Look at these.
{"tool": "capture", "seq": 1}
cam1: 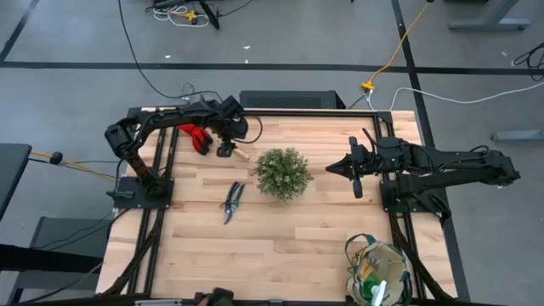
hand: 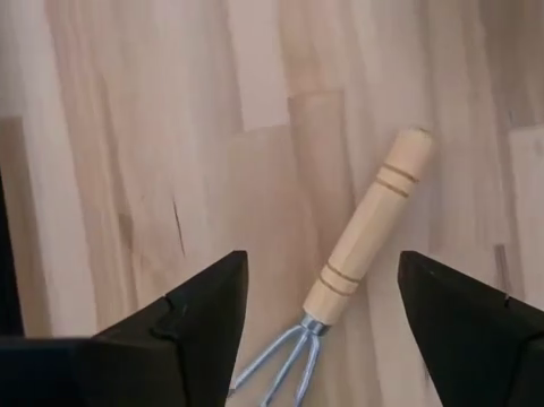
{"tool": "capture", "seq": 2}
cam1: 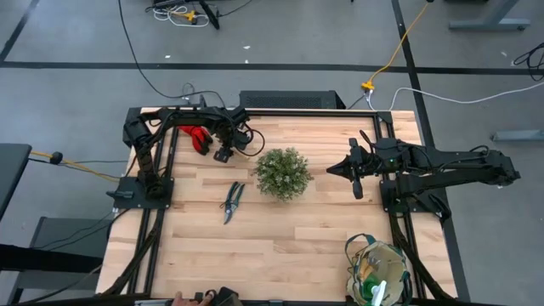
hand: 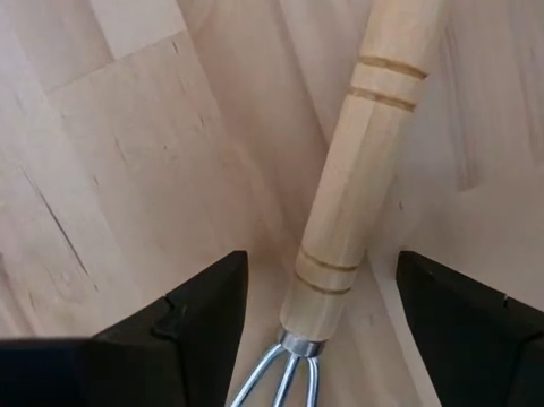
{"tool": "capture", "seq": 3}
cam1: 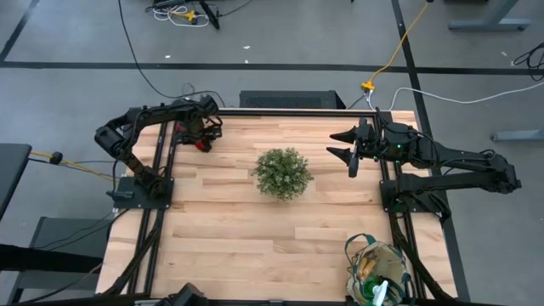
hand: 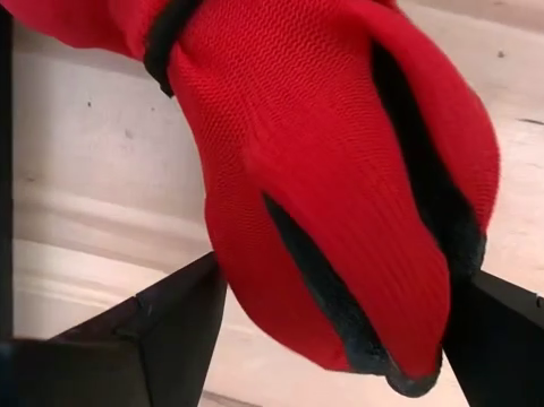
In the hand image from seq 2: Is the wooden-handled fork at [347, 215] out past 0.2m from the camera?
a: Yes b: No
b
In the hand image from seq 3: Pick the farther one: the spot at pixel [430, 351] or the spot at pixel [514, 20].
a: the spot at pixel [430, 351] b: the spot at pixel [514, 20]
b
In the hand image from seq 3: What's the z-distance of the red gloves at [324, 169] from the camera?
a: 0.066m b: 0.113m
a
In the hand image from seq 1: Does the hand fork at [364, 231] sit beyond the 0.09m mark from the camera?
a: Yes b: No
a
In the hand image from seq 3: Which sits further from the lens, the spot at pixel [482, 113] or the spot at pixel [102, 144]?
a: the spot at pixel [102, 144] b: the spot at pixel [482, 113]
a
